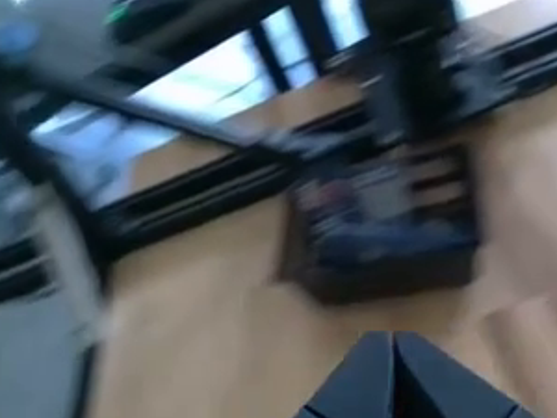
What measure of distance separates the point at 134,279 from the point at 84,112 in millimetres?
167

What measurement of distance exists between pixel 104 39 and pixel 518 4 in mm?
584

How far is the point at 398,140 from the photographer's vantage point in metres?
0.554

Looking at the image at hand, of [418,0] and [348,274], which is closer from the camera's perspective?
[348,274]

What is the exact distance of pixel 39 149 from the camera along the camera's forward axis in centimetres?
55.8

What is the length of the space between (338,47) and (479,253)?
0.603 m

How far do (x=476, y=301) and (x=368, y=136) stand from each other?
0.219 meters

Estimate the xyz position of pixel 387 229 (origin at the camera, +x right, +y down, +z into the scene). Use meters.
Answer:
(0.079, 0.015, 0.427)

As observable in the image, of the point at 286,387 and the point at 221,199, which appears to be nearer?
the point at 286,387

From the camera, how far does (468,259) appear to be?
1.343ft

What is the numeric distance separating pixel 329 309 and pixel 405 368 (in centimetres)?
39.0

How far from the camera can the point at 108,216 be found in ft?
2.049

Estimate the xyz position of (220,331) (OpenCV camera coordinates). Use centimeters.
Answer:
(-4.7, 10.3, 50.1)

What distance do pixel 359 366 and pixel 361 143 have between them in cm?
50.6

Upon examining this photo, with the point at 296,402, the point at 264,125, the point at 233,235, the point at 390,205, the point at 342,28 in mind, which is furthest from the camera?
the point at 342,28

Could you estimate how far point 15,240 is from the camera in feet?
2.346

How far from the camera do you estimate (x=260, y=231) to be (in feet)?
1.889

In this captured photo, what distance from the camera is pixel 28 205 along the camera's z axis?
22.71 inches

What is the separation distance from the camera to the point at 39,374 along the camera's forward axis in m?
0.623

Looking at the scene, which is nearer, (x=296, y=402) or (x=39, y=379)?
(x=296, y=402)

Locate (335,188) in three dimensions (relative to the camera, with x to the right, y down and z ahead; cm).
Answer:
(4.7, -1.6, 48.8)

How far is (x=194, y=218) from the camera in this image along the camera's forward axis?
62.3cm

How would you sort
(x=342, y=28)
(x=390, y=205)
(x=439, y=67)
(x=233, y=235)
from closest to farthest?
(x=390, y=205)
(x=439, y=67)
(x=233, y=235)
(x=342, y=28)
